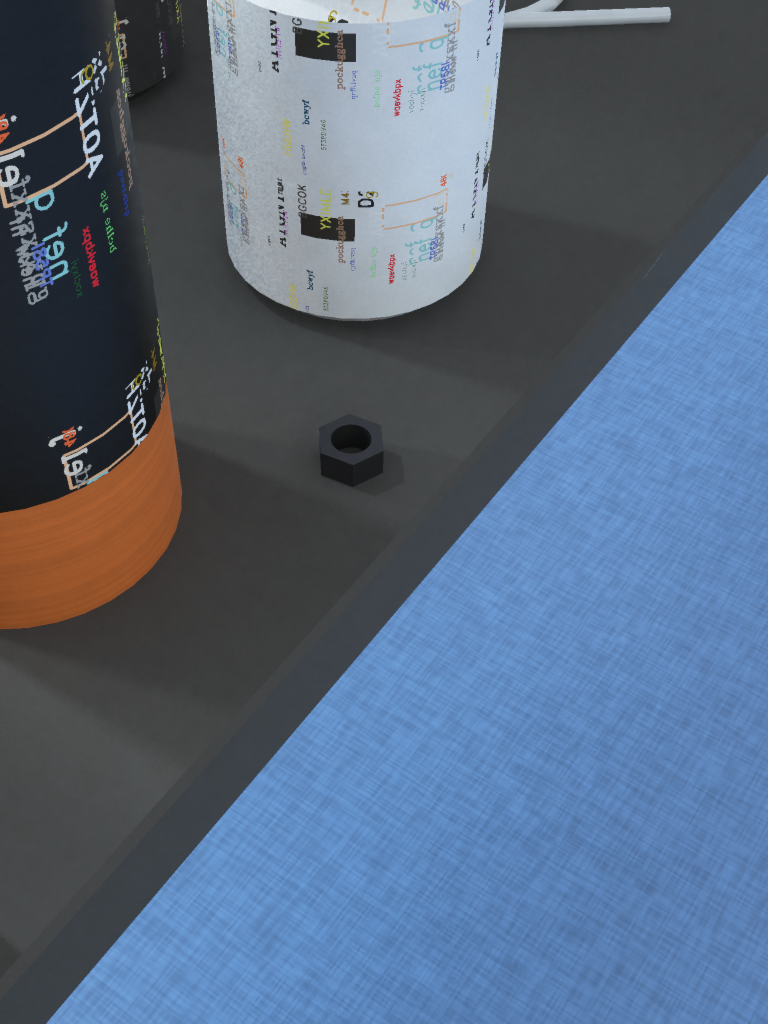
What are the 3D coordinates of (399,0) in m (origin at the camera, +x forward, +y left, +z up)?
(0.303, -0.004, 0.119)

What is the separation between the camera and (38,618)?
0.301 metres

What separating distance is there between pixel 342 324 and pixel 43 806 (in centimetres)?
16.7

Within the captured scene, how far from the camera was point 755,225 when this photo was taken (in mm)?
1536

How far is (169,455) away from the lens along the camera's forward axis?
30.8 centimetres

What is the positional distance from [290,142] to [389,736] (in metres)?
0.783

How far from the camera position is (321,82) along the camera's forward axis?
12.39 inches

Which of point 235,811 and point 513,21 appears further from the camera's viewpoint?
point 235,811

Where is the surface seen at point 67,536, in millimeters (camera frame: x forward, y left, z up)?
(285, 69, -5)

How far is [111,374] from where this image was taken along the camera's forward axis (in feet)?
0.872

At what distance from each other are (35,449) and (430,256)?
0.461 ft

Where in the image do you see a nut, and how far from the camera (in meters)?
(351, 437), 0.341 meters

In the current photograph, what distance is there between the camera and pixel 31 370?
24.9 centimetres

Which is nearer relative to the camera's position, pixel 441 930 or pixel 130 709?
pixel 130 709

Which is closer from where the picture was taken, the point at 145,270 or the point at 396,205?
the point at 145,270

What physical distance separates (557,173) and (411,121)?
0.383 ft

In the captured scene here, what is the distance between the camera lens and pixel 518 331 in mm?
376

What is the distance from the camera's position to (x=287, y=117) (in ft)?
1.067
